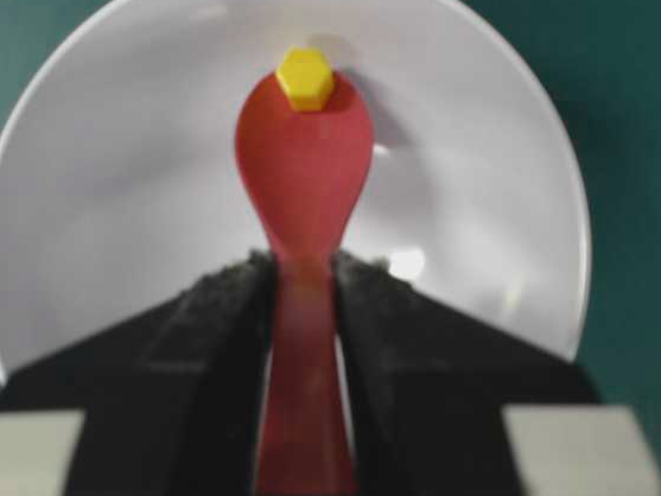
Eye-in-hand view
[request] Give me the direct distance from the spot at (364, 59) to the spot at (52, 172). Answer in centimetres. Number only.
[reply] 9.5
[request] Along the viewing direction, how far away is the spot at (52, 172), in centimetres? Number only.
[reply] 21.7
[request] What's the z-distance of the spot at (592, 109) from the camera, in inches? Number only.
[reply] 10.0
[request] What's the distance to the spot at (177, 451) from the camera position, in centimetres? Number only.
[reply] 7.4
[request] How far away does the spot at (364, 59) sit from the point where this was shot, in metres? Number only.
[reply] 0.224
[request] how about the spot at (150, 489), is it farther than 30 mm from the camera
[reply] yes
